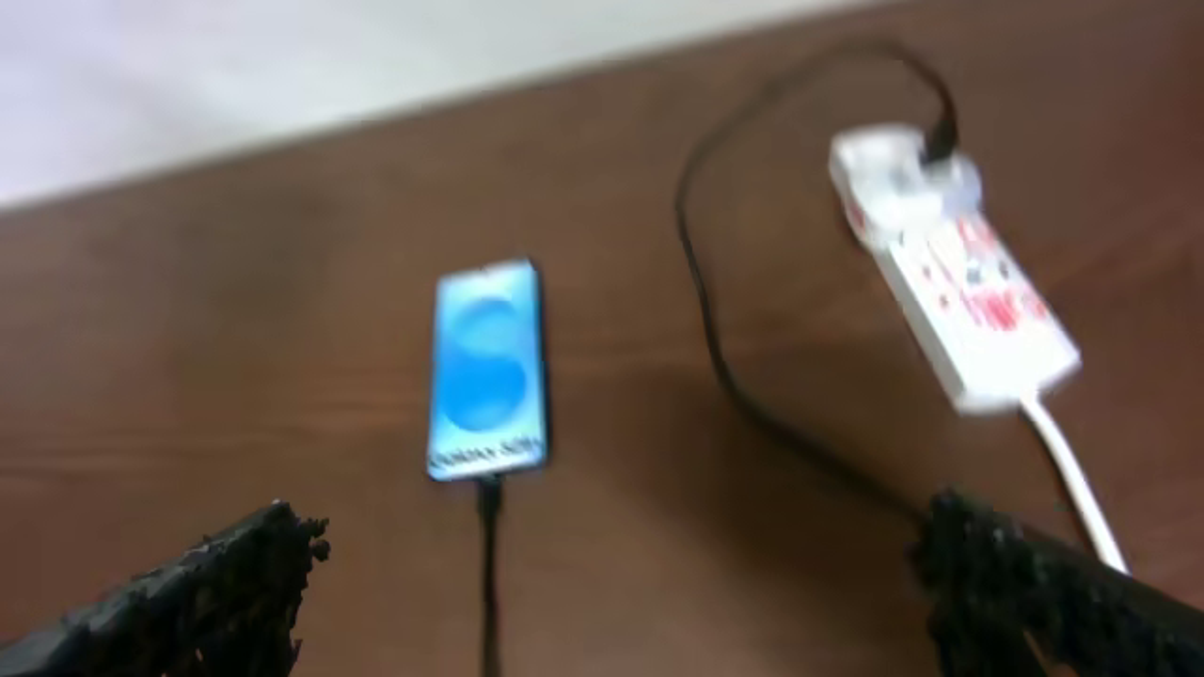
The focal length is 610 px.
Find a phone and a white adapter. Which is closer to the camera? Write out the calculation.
Phone: pixel (486, 397), depth ≈ 37.8 cm
White adapter: pixel (1001, 350), depth ≈ 31.5 cm
Compare the depths: 31.5 < 37.8
Closer: white adapter
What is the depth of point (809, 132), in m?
0.470
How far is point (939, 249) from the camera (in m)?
0.356
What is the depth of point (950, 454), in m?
0.313
